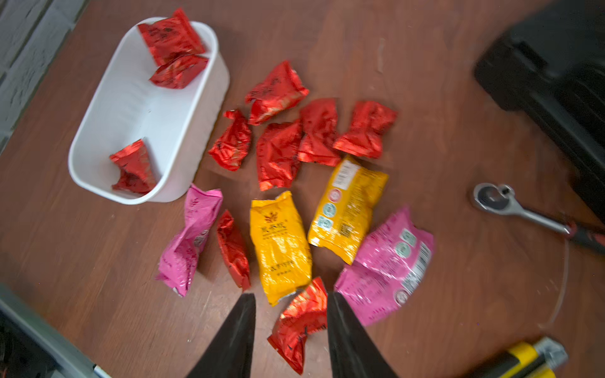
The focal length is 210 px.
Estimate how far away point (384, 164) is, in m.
0.268
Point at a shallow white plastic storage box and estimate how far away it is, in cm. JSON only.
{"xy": [133, 111], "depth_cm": 34.2}
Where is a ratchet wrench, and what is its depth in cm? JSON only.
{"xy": [494, 198], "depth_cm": 22.0}
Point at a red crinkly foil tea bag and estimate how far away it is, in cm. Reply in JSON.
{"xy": [303, 319], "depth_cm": 22.2}
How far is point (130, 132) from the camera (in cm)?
34.4
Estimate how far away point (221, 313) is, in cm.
26.4
